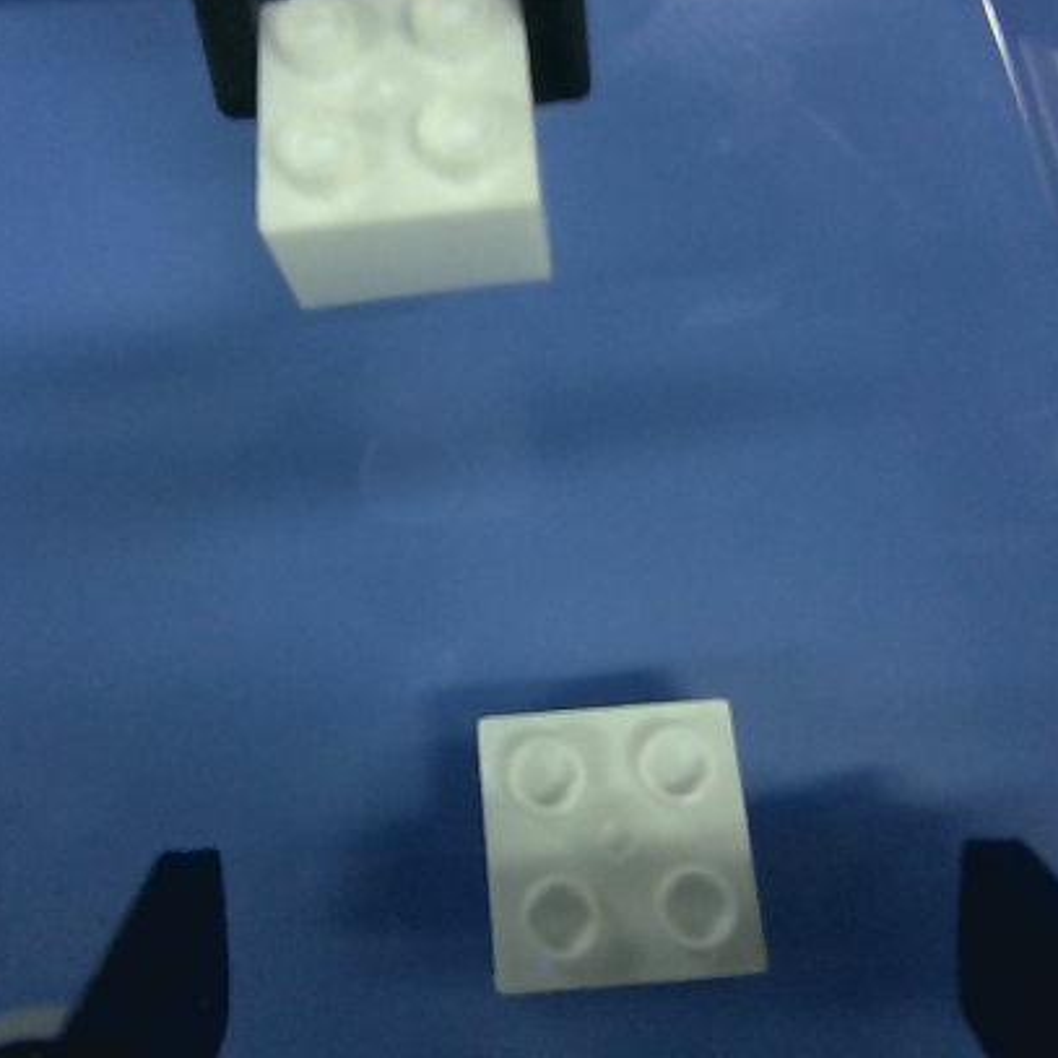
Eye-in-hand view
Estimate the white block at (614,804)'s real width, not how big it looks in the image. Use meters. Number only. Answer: 0.031
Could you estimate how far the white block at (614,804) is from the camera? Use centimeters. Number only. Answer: 14.4
